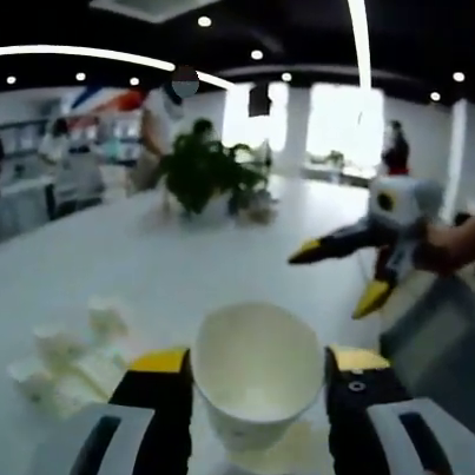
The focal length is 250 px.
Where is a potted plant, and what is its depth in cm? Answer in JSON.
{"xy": [200, 171], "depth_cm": 74.3}
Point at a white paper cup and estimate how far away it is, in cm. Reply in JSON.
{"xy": [256, 354], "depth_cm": 11.1}
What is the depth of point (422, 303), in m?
0.328
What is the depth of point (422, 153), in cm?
403.2
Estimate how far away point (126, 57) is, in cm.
277.9
